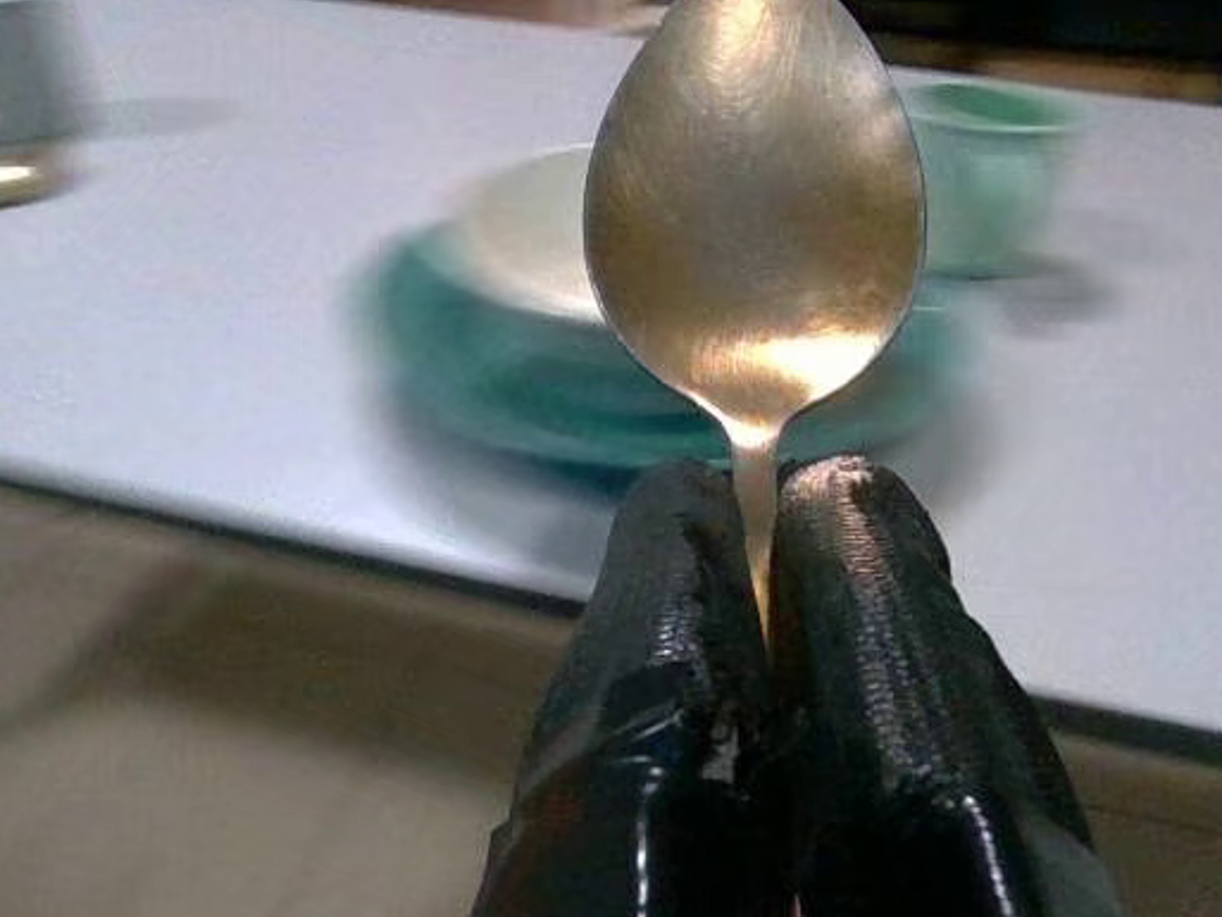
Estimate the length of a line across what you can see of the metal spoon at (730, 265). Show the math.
Real span ≈ 4.4 cm
Edge pixels: (584, 194), (888, 342)
Span in the image = √((888 − 584)² + (342 − 194)²) = 338 px
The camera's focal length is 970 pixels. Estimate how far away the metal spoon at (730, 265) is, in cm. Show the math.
Depth = focal length × real span / span in the image = 970 × 4.4 / 338 = 12.6 cm
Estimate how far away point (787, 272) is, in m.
0.12
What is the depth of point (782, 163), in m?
0.12
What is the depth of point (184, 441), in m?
0.32
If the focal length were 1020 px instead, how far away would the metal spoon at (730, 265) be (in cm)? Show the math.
Depth = focal length × real span / span in the image = 1020 × 4.4 / 338 = 13.3 cm
